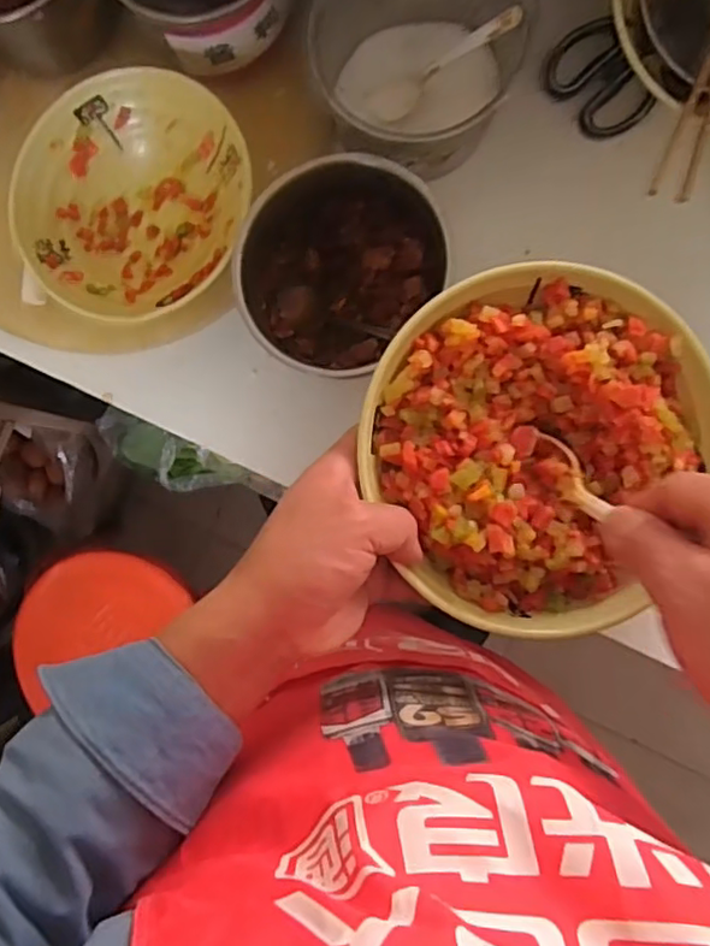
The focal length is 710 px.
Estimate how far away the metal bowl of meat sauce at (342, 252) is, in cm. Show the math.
Opposite edges: (340, 154), (340, 378)
True size ≈ 17.2 cm
Size in pixels = 378 − 154 = 224 px
Depth = focal length × true size / size in pixels = 710 × 17.2 / 224 = 54.5 cm
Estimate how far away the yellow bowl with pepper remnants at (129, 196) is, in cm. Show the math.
Opposite edges: (133, 65), (133, 326)
True size ≈ 21.3 cm
Size in pixels = 326 − 65 = 261 px
Depth = focal length × true size / size in pixels = 710 × 21.3 / 261 = 57.9 cm
